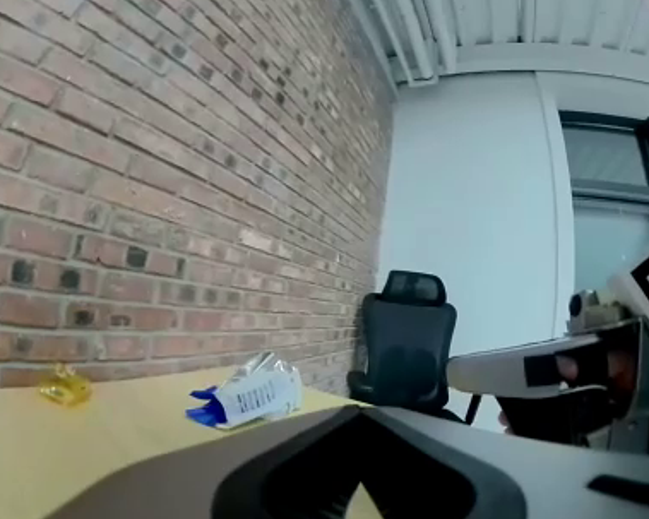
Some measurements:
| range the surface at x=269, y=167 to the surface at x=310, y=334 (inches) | 24.8 |
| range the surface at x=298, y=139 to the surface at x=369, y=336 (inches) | 36.8 |
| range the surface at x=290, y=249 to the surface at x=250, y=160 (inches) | 12.3 |
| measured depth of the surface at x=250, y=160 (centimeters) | 71.3 |
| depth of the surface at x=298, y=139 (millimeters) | 882 |
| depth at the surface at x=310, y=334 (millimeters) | 996 |
